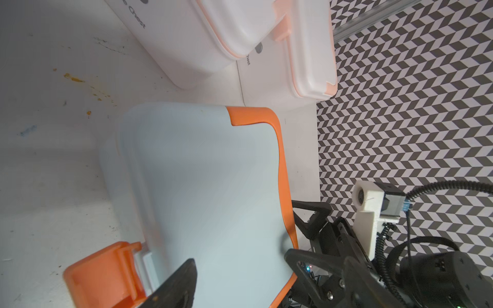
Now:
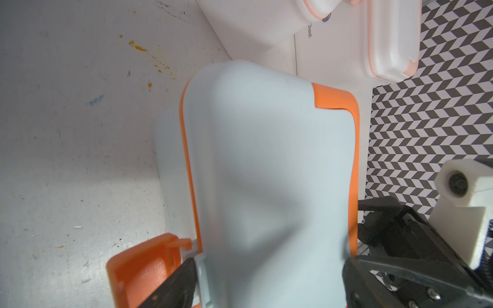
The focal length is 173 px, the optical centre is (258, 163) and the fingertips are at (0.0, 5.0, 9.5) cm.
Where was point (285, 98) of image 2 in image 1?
[200, 124]
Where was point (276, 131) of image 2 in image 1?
[195, 149]
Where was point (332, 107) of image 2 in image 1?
[250, 122]
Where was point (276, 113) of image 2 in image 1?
[193, 135]
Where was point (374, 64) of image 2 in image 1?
[298, 88]
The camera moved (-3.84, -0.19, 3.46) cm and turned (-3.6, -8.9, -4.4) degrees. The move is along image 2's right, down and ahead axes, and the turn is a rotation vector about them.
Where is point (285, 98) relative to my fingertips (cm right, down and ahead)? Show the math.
Same point in image 1: (200, 124)
Lens distortion: small
Corrected for the turn = (200, 124) rotated by (3.6, 8.9, 4.4) degrees = (231, 111)
Shift in x = 231 - 285 = -54 px
Pixels from centre = 231 - 258 = -27 px
Depth = (focal length * move right - pixels from centre * move ahead) / shift = (173 * (-3.84) - (-27) * 3.46) / (-54) = (-664.32 - (-93.42)) / (-54) = -570.9 / (-54) = 10.6 cm
Right of the camera ≈ 1.6 cm
Down from the camera ≈ -3.7 cm
From the fingertips = (right, down, depth) - fingertips = (1.6, -3.7, 10.6) - (0.0, 5.0, 9.5) = (1.6, -8.7, 1.1) cm
Would the fingertips close on that exact spot? no
